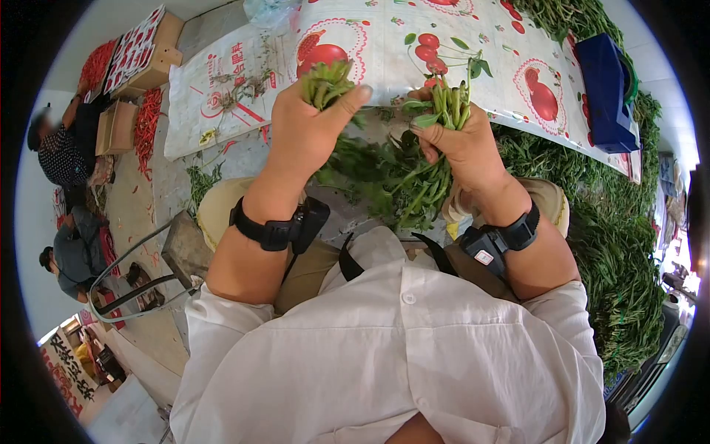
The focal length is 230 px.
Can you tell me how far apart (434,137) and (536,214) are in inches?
5.80

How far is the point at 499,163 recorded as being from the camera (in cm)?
19.1

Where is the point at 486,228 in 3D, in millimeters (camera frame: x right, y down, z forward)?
(156, 9, 249)

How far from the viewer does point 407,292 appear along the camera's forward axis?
0.196 metres

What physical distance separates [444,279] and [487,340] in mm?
87

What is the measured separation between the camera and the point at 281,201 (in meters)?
0.202

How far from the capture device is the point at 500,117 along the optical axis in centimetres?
21.5

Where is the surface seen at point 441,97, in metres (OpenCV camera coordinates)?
(0.071, -0.108, 0.167)

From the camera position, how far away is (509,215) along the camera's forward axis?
0.202 m

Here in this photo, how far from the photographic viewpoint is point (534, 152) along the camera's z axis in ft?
2.018

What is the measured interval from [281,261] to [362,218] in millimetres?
514

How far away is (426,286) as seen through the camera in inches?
8.17

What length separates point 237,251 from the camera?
0.720 feet

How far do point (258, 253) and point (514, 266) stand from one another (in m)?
0.300

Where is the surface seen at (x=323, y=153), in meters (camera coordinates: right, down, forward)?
(-0.031, -0.058, 0.188)

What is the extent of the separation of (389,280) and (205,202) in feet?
0.931

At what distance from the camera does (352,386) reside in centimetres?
13.1
